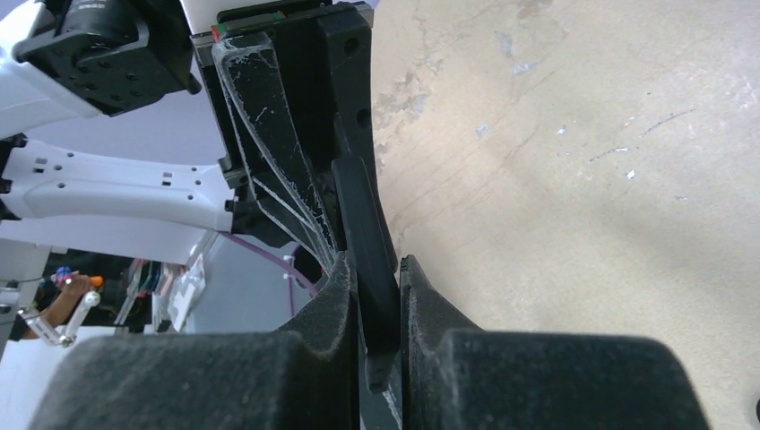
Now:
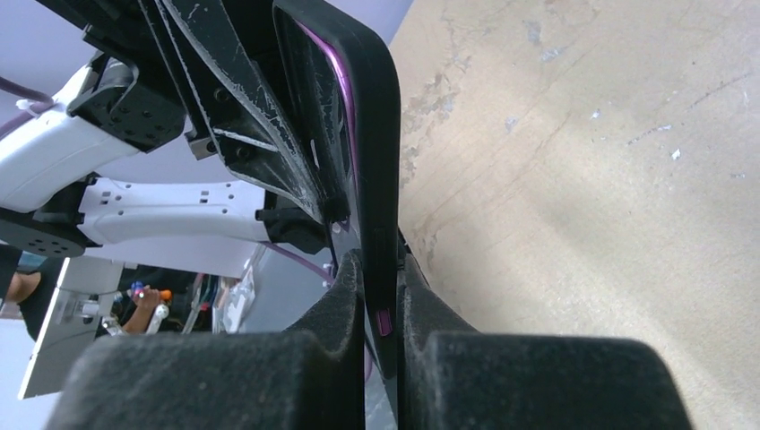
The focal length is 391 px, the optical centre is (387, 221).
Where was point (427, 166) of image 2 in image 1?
[396, 164]
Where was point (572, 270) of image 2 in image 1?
[535, 273]
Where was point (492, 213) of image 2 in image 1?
[460, 216]
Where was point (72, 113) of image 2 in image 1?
moved
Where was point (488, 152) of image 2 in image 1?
[458, 156]
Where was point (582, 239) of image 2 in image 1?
[545, 246]
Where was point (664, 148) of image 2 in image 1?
[621, 168]
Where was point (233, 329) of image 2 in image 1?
[180, 318]
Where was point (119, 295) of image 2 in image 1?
[42, 281]
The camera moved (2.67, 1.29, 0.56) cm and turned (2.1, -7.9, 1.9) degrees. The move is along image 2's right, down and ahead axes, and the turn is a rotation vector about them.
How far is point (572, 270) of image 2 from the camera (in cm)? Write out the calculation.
In image 1: (535, 273)
Lens distortion: small
Without the rotation = (535, 273) rotated by (-2.1, 7.9, -1.9) degrees = (604, 285)
Parallax in x = 604 - 572 = 32 px
Pixels from centre = 604 - 387 = 217 px
Depth = (focal length * move right - pixels from centre * move ahead) / parallax = (391 * 2.67 - 217 * 0.56) / 32 = (1043.97 - 121.52) / 32 = 922.45 / 32 = 28.8 cm
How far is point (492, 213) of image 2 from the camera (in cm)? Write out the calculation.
In image 1: (460, 216)
Lens distortion: small
Without the rotation = (460, 216) rotated by (-2.1, 7.9, -1.9) degrees = (518, 227)
Parallax in x = 518 - 492 = 26 px
Pixels from centre = 518 - 387 = 131 px
Depth = (focal length * move right - pixels from centre * move ahead) / parallax = (391 * 2.67 - 131 * 0.56) / 26 = (1043.97 - 73.36) / 26 = 970.61 / 26 = 37.3 cm
